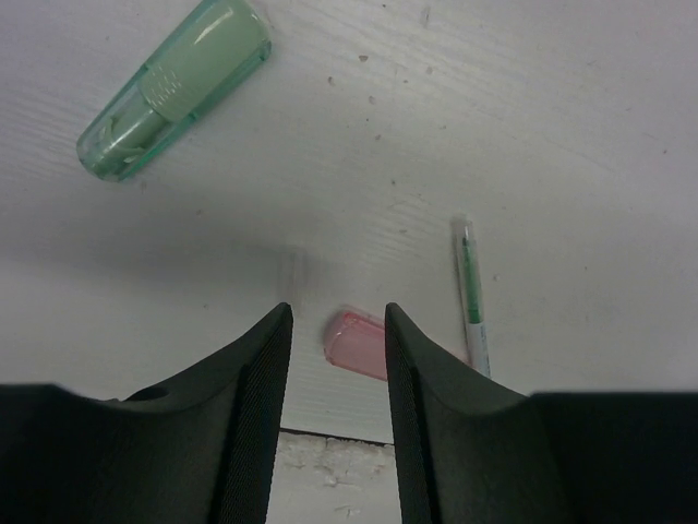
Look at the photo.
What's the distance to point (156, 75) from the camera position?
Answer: 0.148 meters
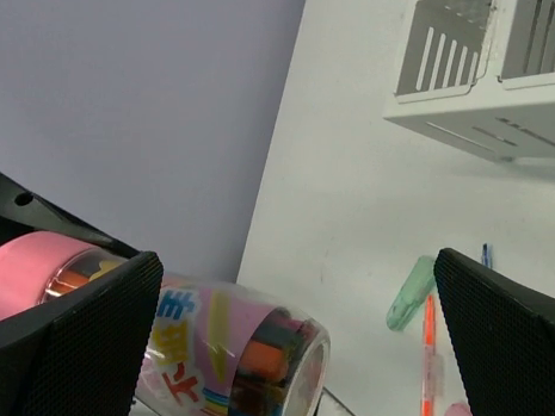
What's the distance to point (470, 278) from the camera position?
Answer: 0.119 meters
